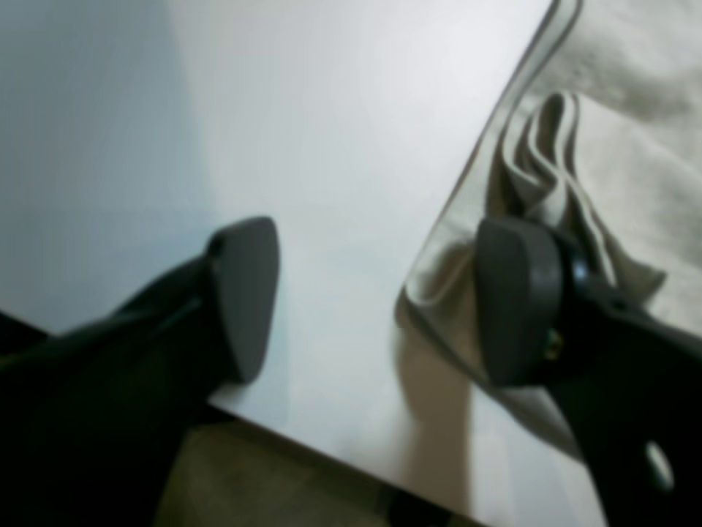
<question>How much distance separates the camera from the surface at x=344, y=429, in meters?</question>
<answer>0.129 meters.</answer>
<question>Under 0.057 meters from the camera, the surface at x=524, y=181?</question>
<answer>No.</answer>
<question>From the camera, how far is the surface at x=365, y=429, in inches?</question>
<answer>5.1 inches.</answer>
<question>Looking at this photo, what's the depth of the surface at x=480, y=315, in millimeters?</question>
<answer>103 millimeters.</answer>
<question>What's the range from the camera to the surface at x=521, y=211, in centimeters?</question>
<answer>11.8 centimeters.</answer>
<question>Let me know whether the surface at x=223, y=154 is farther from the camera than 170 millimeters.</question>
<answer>No.</answer>
